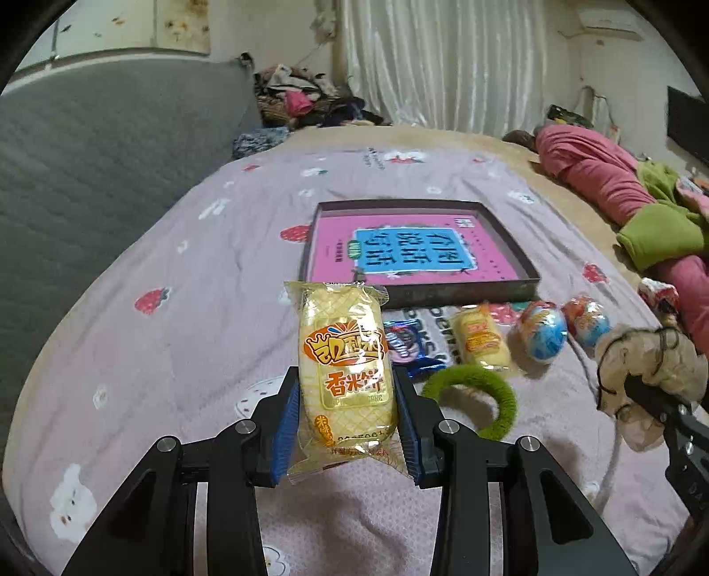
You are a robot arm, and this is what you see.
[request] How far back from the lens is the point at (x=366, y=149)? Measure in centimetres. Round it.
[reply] 83 centimetres.
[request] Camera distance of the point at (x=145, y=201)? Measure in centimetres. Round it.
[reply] 55 centimetres.
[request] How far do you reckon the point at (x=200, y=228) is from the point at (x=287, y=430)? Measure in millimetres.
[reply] 513 millimetres.
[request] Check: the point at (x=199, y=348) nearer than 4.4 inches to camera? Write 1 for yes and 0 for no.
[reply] 0
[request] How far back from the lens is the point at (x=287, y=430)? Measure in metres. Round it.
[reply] 0.08 metres.
